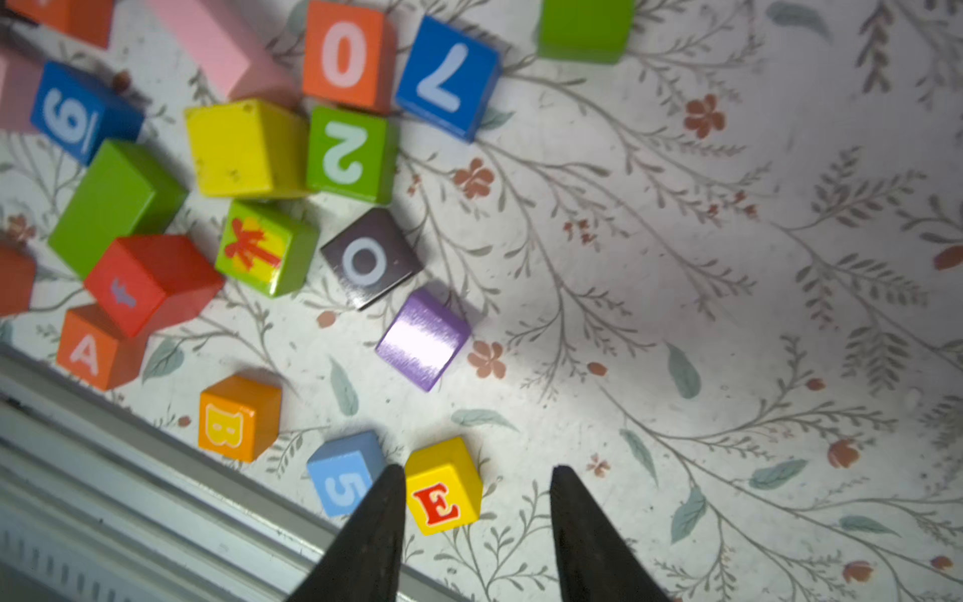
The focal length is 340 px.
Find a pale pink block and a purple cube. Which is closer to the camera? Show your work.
Pale pink block: at (208, 28), depth ≈ 11.4 cm
Purple cube: at (426, 335), depth ≈ 14.2 cm
Depths: 11.4 < 14.2
Closer to the camera: pale pink block
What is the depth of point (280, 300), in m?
0.17
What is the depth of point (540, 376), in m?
0.15
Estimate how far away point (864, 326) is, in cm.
13.5
